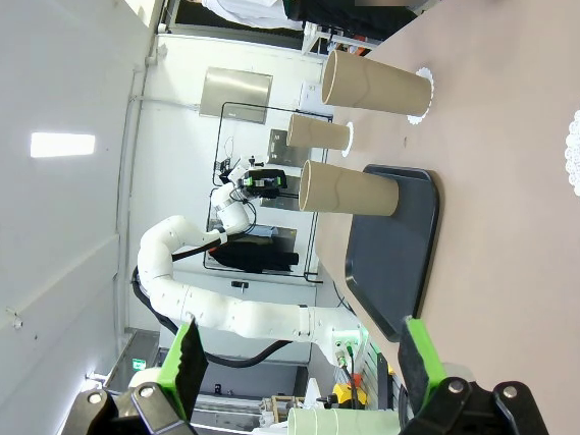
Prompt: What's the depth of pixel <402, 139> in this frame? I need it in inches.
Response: 24.2 inches

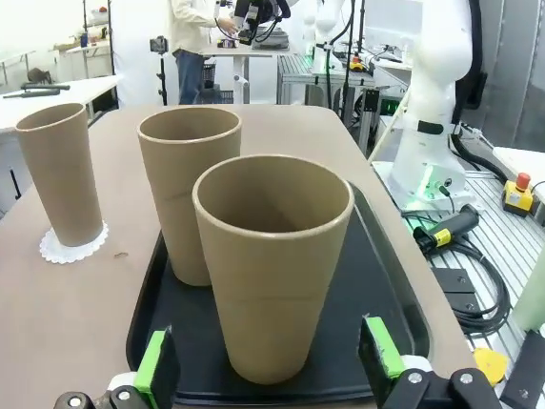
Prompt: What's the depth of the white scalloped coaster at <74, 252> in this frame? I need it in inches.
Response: 14.3 inches

